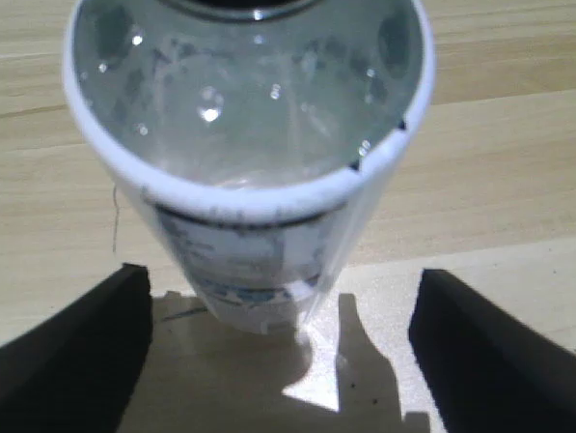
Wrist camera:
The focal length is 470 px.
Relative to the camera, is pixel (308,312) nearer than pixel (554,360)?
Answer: No
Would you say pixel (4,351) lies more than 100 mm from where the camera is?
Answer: No
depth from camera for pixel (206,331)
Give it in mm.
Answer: Around 211 mm
